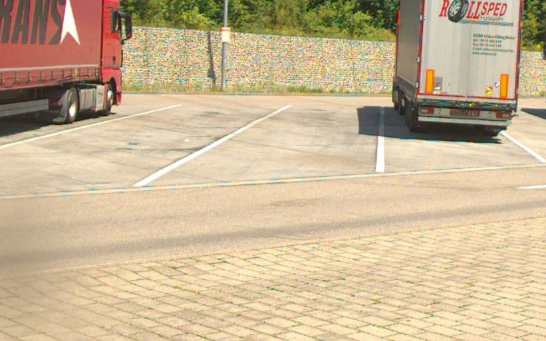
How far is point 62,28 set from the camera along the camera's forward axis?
83.2ft

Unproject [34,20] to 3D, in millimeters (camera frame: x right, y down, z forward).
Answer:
(-5026, -3040, 23424)

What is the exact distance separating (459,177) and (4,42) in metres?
9.48

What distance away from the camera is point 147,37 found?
46778 mm

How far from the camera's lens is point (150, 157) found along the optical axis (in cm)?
1991

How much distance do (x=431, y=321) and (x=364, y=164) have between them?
13666 mm

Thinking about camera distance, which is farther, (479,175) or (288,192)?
(479,175)

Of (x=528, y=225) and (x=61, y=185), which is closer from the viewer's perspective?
(x=528, y=225)

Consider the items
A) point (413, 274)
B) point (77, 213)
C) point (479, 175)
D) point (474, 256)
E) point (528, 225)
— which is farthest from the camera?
point (479, 175)

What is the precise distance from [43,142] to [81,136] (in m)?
1.77

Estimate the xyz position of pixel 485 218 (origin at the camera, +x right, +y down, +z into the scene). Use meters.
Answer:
(2.38, 0.52, 11.96)

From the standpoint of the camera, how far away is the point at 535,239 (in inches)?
379

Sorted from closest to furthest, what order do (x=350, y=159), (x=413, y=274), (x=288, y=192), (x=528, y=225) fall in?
(x=413, y=274) → (x=528, y=225) → (x=288, y=192) → (x=350, y=159)

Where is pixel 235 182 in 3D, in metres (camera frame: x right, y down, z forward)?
(-0.57, 0.17, 16.71)

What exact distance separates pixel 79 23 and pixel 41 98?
2357mm

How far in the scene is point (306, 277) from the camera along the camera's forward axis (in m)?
7.74

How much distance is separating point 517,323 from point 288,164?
43.1 ft

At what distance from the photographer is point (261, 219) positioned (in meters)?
11.9

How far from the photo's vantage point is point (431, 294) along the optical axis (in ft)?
23.6

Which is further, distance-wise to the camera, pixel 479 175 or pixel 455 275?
pixel 479 175

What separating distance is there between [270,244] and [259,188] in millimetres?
5682

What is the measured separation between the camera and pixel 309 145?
2363 centimetres

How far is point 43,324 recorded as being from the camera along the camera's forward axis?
253 inches
